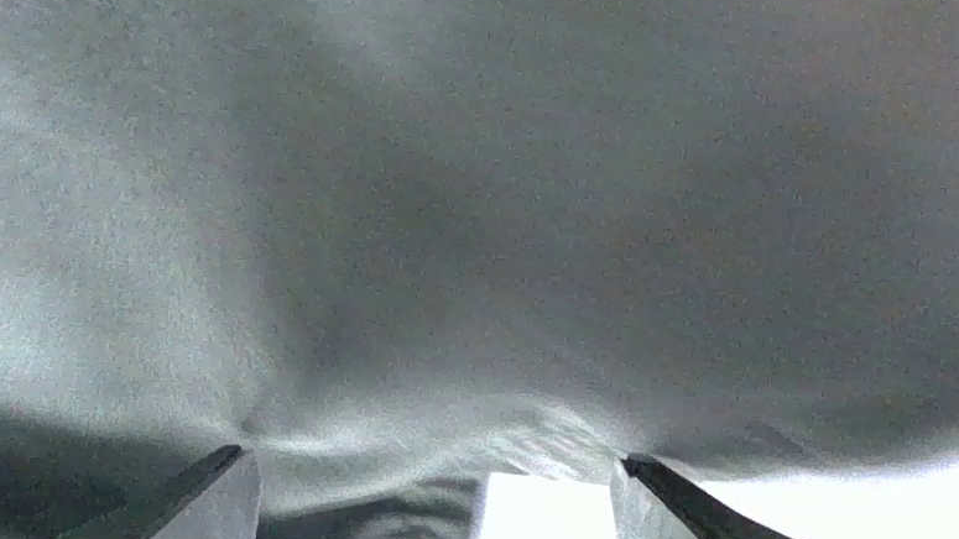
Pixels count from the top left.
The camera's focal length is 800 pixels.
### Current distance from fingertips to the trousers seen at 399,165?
6.6 centimetres

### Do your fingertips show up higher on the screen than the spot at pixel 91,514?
yes

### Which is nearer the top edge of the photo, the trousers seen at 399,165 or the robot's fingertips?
the trousers seen at 399,165

